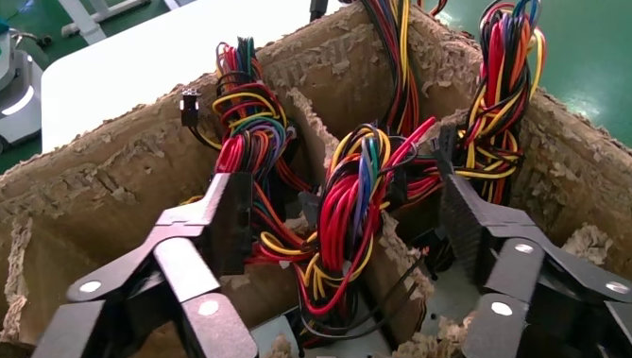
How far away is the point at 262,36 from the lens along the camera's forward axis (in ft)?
2.395

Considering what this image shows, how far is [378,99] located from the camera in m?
0.318

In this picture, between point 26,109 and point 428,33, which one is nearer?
point 428,33

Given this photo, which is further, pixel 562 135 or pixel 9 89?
pixel 9 89

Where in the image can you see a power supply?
(452, 302)

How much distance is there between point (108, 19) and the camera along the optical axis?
2.099m

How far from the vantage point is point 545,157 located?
0.203 meters

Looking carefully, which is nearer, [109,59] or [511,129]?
[511,129]

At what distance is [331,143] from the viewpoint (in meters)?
0.231

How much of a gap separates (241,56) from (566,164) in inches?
7.00

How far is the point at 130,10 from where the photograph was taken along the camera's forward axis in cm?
212.2

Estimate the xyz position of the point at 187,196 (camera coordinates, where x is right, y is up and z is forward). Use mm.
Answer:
(-93, -12, 297)

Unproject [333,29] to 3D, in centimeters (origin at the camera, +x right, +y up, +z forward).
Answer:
(1.2, 9.9, 27.2)

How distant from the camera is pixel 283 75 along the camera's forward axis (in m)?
0.271

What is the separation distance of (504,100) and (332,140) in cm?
9.0

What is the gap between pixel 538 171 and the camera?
0.212m

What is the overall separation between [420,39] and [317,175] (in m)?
0.107

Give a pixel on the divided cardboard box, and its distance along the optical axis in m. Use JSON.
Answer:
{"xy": [96, 176], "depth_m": 0.256}

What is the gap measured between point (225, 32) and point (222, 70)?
57.3 centimetres
